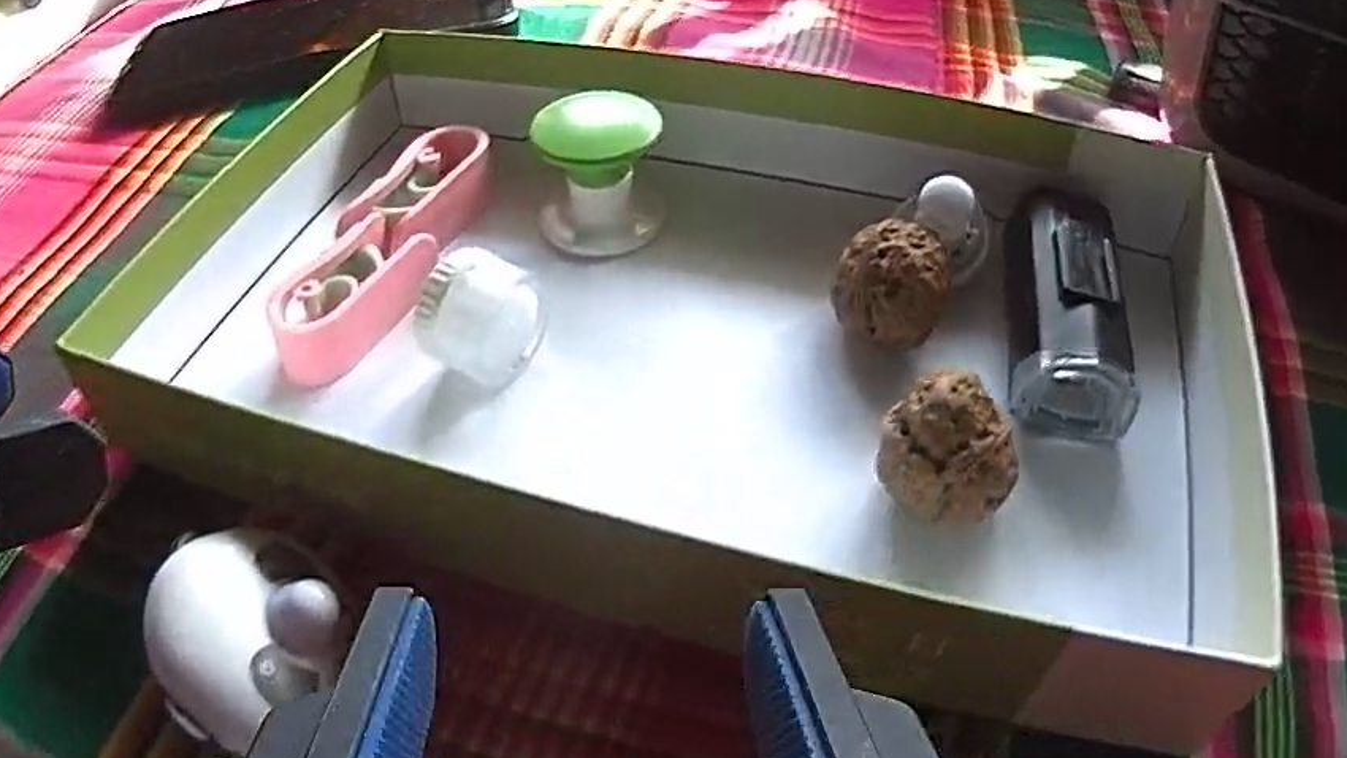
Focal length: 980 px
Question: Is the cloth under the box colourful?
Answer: Yes, it is.

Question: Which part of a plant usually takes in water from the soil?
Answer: The roots.

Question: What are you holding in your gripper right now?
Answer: I'm not holding anything; my gripper's jaws are open and empty.

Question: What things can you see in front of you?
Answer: I can see an open green box with a white inside, holding a pink looped item, a green-topped item on a white base, a clear and white round item, two rough brown lumps, a small white knob-like item and a black item with a clear end, plus a rounded white object outside the box.

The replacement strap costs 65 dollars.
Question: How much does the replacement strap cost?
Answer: The replacement strap costs 65 dollars.

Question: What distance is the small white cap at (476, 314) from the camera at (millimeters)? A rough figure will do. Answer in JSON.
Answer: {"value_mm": 205}

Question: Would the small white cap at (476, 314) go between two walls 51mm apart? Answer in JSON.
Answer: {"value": true}

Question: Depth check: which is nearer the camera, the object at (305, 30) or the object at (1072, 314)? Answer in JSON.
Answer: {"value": "object at (1072, 314)"}

